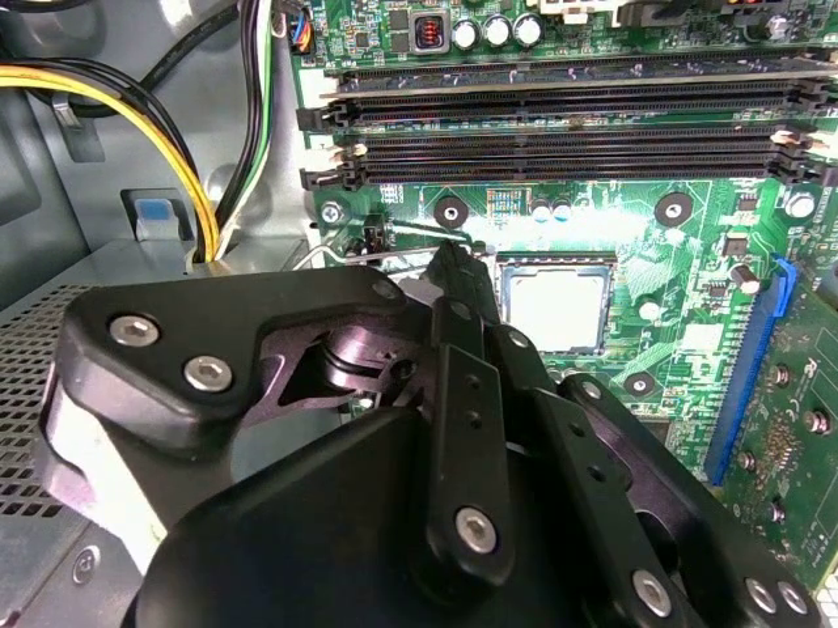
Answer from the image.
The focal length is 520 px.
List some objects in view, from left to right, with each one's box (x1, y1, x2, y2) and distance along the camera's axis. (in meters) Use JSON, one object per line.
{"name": "yellow cable", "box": [0, 64, 219, 260], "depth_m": 0.162}
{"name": "black cable", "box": [71, 4, 238, 119], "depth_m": 0.168}
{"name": "green motherboard", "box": [288, 0, 838, 590], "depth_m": 0.172}
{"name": "silver capacitor", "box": [452, 18, 481, 51], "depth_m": 0.145}
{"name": "silver capacitor", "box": [483, 14, 512, 47], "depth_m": 0.143}
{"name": "metal cpu socket", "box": [500, 264, 611, 353], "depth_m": 0.193}
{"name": "silver capacitor", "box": [513, 13, 543, 48], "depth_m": 0.142}
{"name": "silver capacitor", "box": [530, 199, 551, 224], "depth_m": 0.179}
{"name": "blue expansion slot", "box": [704, 256, 797, 487], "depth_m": 0.174}
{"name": "green expansion card", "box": [721, 285, 838, 590], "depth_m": 0.172}
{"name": "silver capacitor", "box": [729, 264, 761, 296], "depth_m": 0.176}
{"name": "silver capacitor", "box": [784, 192, 816, 218], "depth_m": 0.166}

